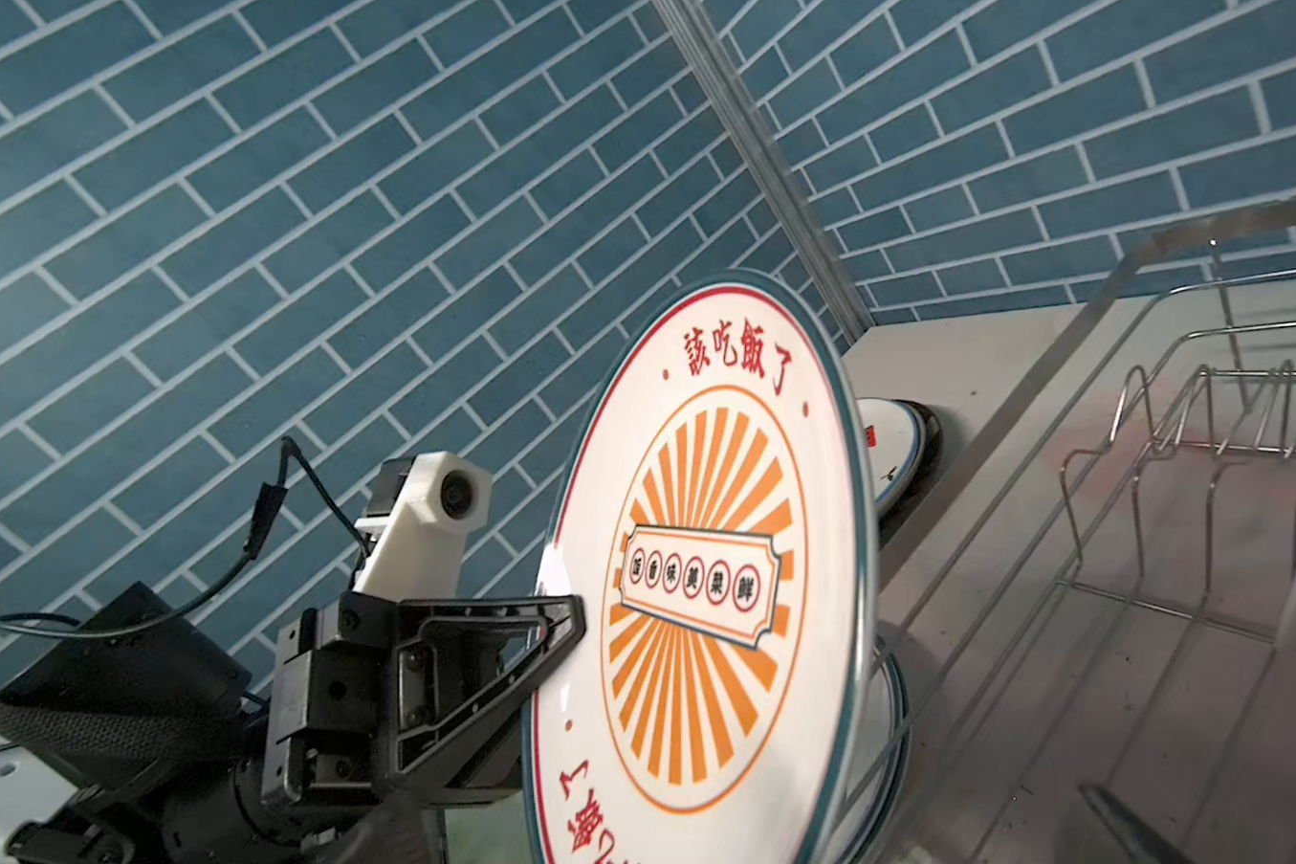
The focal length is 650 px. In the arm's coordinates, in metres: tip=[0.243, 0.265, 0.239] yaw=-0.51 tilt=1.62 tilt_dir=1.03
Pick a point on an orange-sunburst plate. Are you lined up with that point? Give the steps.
Orange-sunburst plate: pixel (713, 598)
Spot straight below the gripper: below the picture
Error right in the picture: about -0.015 m
Error up in the picture: about 0.083 m
Picture right, in the arm's axes = (cos(yaw), sin(yaw)) = (cos(-0.51), sin(-0.51)) = (0.873, -0.488)
Picture up, in the arm's axes = (-sin(yaw), cos(yaw)) = (0.488, 0.873)
Move = error right * picture right + error up * picture up = -0.015 * (0.873, -0.488) + 0.083 * (0.488, 0.873) = (0.027, 0.080) m
New position = tip + move = (0.243, 0.265) + (0.027, 0.080) = (0.270, 0.345) m
Distance to move = sqrt(0.027^2 + 0.080^2) = 0.084 m
Lined up (within 0.02 m)? 0.084 >= 0.02, so no
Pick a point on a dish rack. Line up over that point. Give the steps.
Dish rack: pixel (1192, 469)
Spot straight below the gripper: below the picture
Error right in the picture: about 0.196 m
Error up in the picture: about 0.291 m
Picture right, in the arm's axes = (cos(yaw), sin(yaw)) = (cos(-0.51), sin(-0.51)) = (0.873, -0.488)
Picture up, in the arm's axes = (-sin(yaw), cos(yaw)) = (0.488, 0.873)
Move = error right * picture right + error up * picture up = 0.196 * (0.873, -0.488) + 0.291 * (0.488, 0.873) = (0.313, 0.158) m
New position = tip + move = (0.243, 0.265) + (0.313, 0.158) = (0.556, 0.423) m
Distance to move = sqrt(0.313^2 + 0.158^2) = 0.351 m
Lined up before moving (within 0.02 m)? 0.351 >= 0.02, so no
